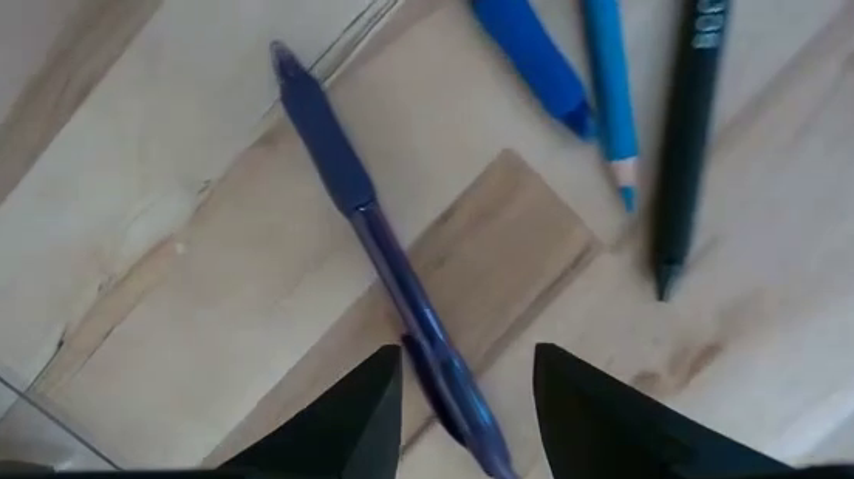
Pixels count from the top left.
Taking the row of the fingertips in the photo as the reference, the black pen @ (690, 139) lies above it.
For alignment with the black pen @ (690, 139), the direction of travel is right.
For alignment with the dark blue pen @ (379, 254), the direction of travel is left.
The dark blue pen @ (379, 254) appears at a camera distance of 13.9cm.
